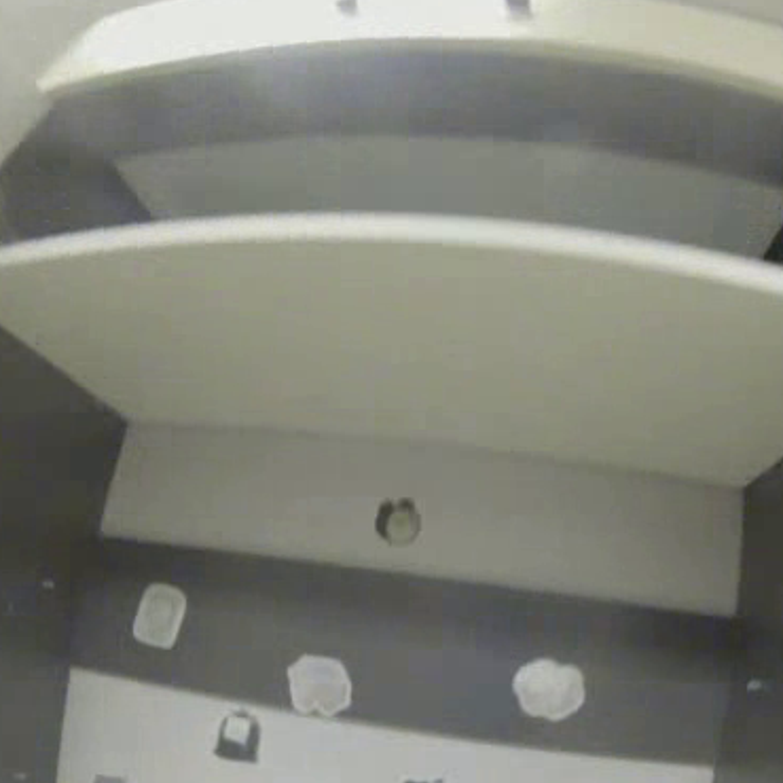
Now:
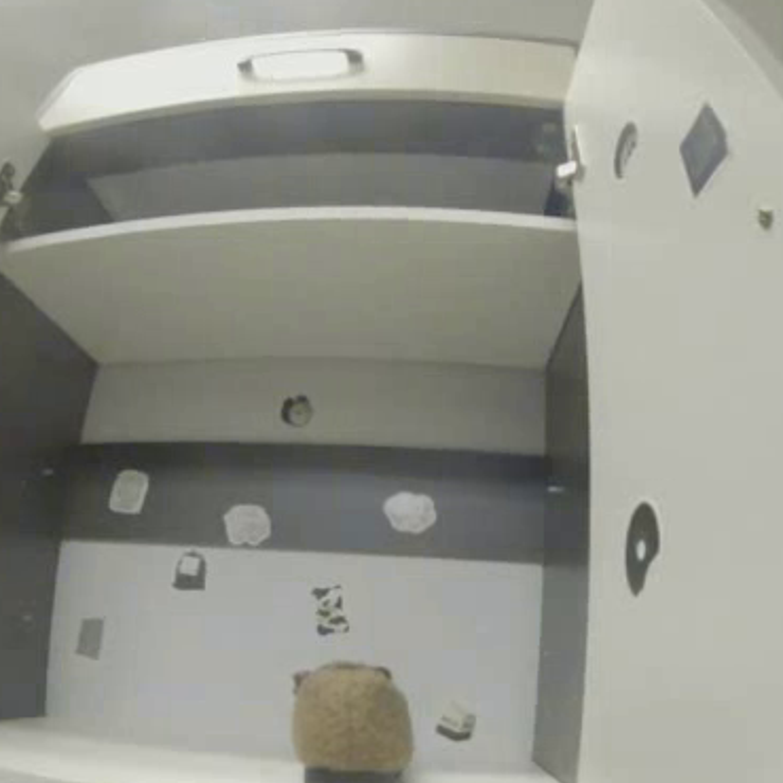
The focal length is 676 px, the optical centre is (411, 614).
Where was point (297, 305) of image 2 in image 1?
[417, 373]
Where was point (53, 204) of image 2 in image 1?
[51, 194]
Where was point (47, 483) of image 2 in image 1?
[48, 596]
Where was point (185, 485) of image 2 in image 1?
[237, 616]
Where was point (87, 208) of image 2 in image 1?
[109, 200]
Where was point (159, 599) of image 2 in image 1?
[197, 767]
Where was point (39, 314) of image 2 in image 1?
[27, 354]
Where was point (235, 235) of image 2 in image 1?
[325, 258]
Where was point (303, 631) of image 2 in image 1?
out of view
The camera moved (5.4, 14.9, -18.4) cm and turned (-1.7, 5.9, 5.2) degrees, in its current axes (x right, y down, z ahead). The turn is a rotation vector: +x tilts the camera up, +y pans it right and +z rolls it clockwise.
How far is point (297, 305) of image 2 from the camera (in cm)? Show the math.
Match in image 1: (417, 373)
Lens distortion: too large to triangulate
Depth ~ 55.1 cm
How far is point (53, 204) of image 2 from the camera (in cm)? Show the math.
Match in image 1: (51, 194)
Lens distortion: too large to triangulate
Depth ~ 46.1 cm
